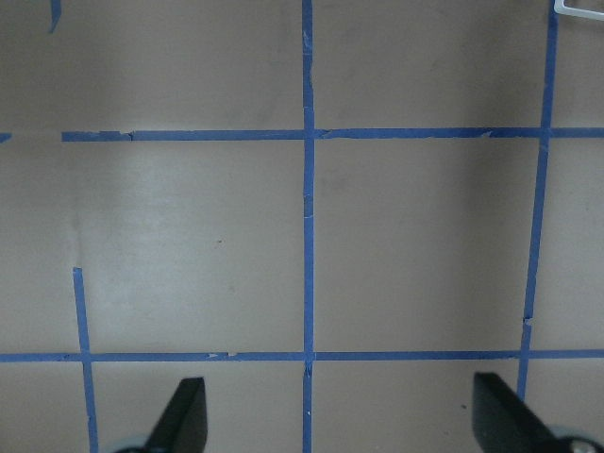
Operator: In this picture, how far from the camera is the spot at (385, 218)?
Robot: About 45.7 cm.
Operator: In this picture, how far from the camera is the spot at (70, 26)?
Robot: About 42.4 cm.
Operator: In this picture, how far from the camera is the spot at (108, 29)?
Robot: About 42.4 cm.
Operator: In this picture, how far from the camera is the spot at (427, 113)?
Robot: About 43.8 cm.
